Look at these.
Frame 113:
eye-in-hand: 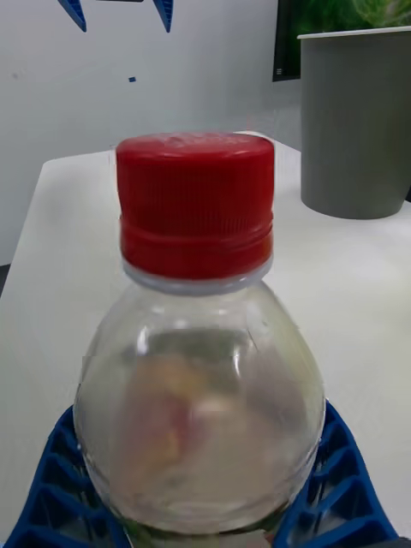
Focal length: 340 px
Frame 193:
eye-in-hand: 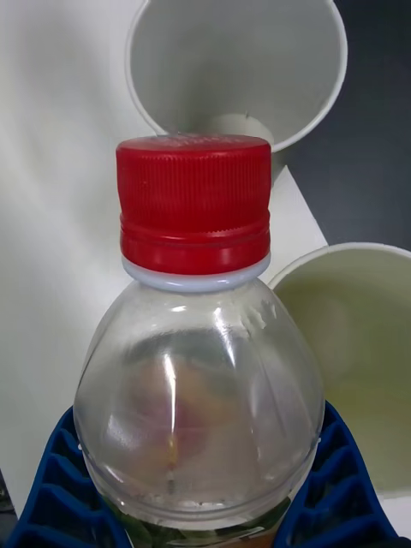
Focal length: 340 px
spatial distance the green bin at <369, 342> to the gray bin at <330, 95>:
33.3 centimeters
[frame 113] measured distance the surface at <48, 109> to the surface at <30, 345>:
158.6 centimeters
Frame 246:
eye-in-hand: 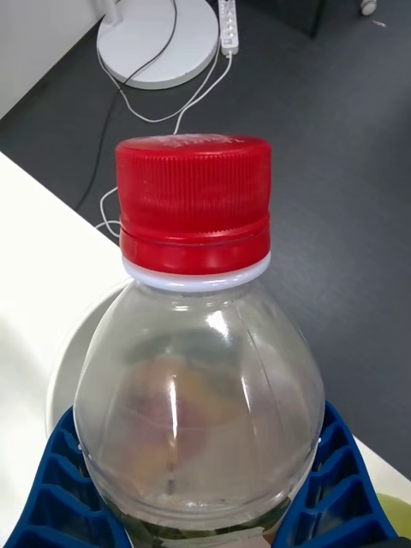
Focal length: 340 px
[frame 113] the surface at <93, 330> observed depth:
33.1 centimeters
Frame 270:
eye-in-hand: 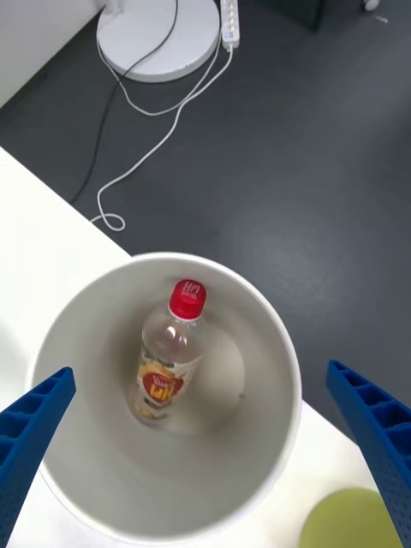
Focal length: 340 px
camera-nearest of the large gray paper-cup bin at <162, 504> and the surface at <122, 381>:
the large gray paper-cup bin at <162, 504>
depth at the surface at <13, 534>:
44.1 centimeters
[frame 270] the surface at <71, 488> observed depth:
24.6 centimeters
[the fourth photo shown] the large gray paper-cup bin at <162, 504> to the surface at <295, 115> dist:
154.1 centimeters
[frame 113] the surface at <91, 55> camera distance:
148.9 centimeters
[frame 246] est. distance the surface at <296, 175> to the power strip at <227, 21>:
87.3 centimeters
